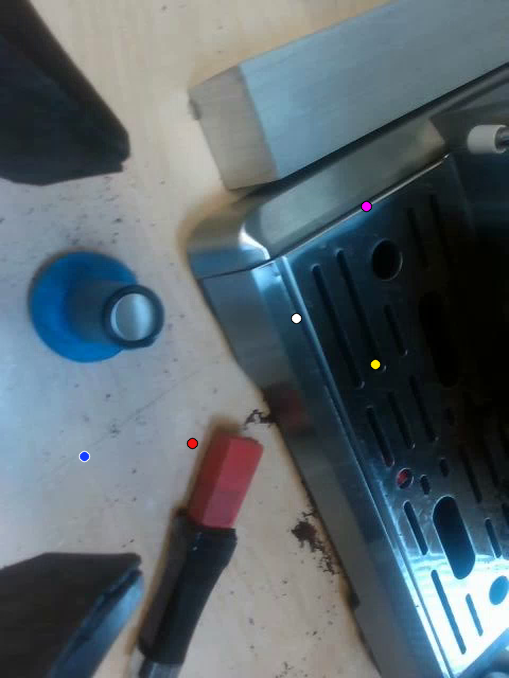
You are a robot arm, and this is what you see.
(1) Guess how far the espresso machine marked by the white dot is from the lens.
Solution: The camera is 29.5 cm from the espresso machine marked by the white dot.
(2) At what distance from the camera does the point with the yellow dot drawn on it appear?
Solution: I'd estimate 32.6 cm.
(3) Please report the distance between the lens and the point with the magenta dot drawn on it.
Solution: 30.5 cm, roughly.
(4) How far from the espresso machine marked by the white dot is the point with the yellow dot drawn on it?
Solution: I'd say 5.8 cm.
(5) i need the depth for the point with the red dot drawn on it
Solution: It's roughly 33.8 cm from the lens.
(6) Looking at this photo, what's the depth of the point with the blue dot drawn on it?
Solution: The camera is 31.0 cm from the point with the blue dot drawn on it.
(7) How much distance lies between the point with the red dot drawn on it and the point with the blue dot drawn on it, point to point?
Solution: About 5.7 cm, straight-line.
